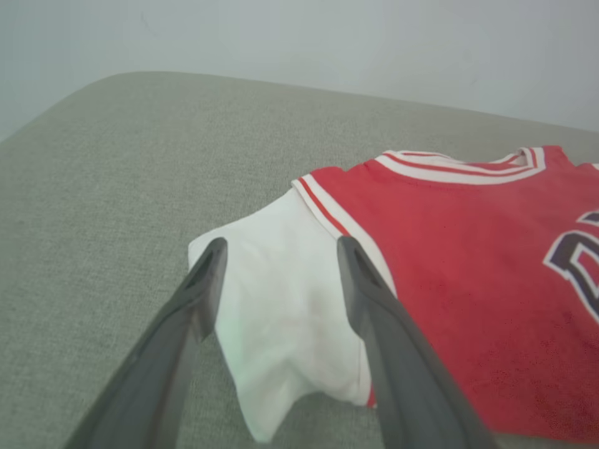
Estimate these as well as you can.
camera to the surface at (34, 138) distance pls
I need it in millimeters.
263 millimeters, roughly.
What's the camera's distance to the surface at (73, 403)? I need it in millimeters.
Somewhere near 126 millimeters.
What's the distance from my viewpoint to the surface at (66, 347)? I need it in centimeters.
The surface at (66, 347) sits about 14.0 centimeters away.
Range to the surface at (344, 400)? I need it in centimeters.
That's 13.6 centimeters.
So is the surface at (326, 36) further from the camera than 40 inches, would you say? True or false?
False
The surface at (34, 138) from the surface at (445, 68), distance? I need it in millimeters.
~592 millimeters
